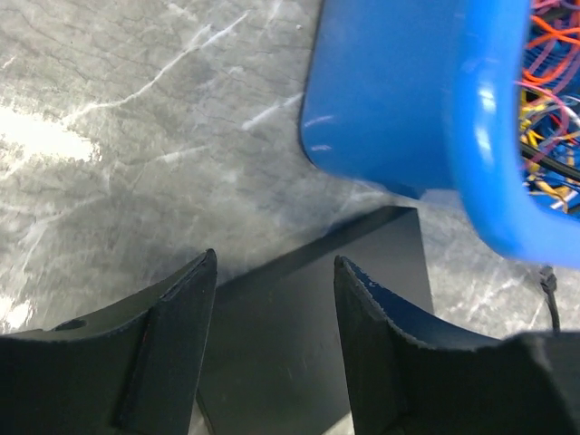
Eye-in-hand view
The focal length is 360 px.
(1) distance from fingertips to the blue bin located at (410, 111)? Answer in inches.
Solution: 3.1 in
